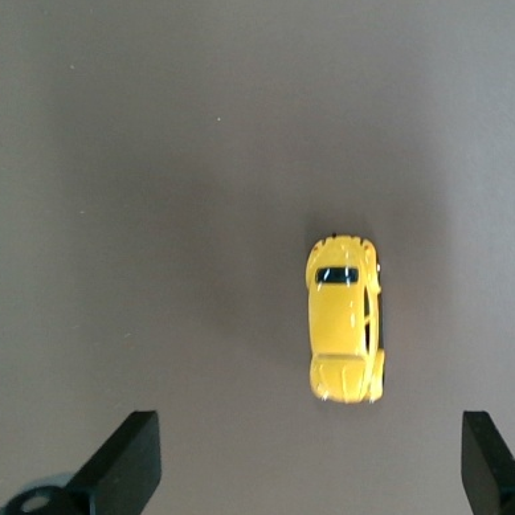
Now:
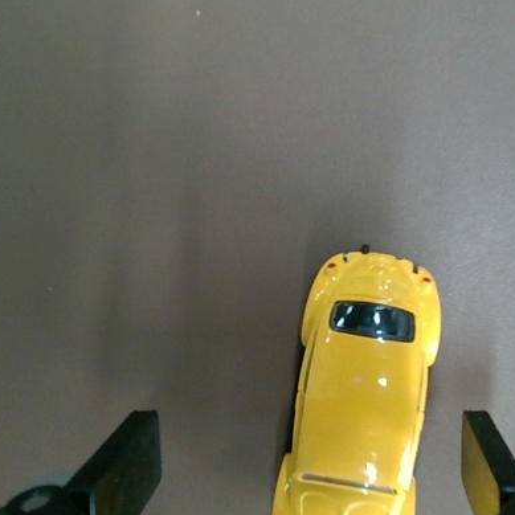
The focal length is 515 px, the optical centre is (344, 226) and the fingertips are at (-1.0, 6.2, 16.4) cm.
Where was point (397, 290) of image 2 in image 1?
[352, 255]
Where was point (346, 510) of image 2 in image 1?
[342, 372]
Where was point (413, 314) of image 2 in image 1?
[360, 267]
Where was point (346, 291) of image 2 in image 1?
[323, 261]
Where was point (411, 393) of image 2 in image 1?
[360, 308]
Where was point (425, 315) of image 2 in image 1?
[367, 266]
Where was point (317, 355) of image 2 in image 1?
[313, 298]
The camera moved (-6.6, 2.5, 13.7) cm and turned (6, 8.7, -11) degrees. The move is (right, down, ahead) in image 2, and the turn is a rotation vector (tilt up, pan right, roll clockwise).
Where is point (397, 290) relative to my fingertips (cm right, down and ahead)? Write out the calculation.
Same point in image 1: (352, 255)
Lens distortion: small
Without the rotation = (352, 255) rotated by (-6, -8.7, 11) degrees = (262, 303)
Shift in x = 262 - 397 = -135 px
Pixels from centre = 262 - 344 = -82 px
Depth = (focal length × move right - pixels from centre × move ahead) / shift = (515 × (-6.6) - (-82) × 13.7) / (-135) = (-3399 - (-1123.4)) / (-135) = -2275.6 / (-135) = 16.9 cm
Right of the camera = (x - centre x) × depth / focal length = (397 - 344) × 16.9 / 515 = 1.7 cm
Down from the camera = (y - centre y) × depth / focal length = (290 - 226) × 16.9 / 515 = 2.1 cm
Offset = (right, down, depth) - fingertips = (1.7, 2.1, 16.9) - (-1.0, 6.2, 16.4) = (2.7, -4.1, 0.5) cm
Would the fingertips close on that exact spot? no
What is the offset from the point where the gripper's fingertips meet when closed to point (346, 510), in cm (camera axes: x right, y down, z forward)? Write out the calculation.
Same point in image 1: (342, 372)
Lens distortion: small
Without the rotation = (342, 372) rotated by (-6, -8.7, 11) degrees = (227, 424)
Shift in x = 227 - 346 = -119 px
Pixels from centre = 227 - 344 = -117 px
Depth = (focal length × move right - pixels from centre × move ahead) / shift = (515 × (-6.6) - (-117) × 13.7) / (-119) = (-3399 - (-1602.9)) / (-119) = -1796.1 / (-119) = 15.1 cm
Right of the camera = (x - centre x) × depth / focal length = (346 - 344) × 15.1 / 515 = 0.1 cm
Down from the camera = (y - centre y) × depth / focal length = (510 - 226) × 15.1 / 515 = 8.3 cm
Offset = (right, down, depth) - fingertips = (0.1, 8.3, 15.1) - (-1.0, 6.2, 16.4) = (1.1, 2.1, -1.3) cm
Would the fingertips close on that exact spot? no
